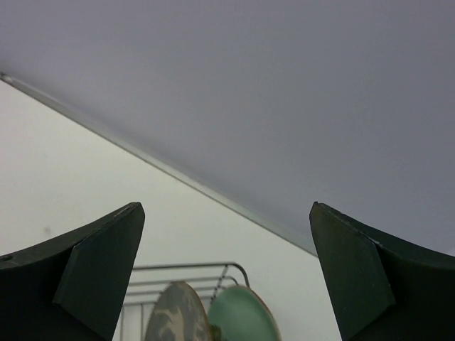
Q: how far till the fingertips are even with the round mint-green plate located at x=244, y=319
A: 0.012 m
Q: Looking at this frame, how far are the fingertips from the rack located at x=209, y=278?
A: 0.431 m
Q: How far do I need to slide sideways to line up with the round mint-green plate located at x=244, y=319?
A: Right by 0.026 m
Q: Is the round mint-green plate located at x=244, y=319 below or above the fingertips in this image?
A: Below
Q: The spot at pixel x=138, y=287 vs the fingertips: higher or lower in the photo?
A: Lower
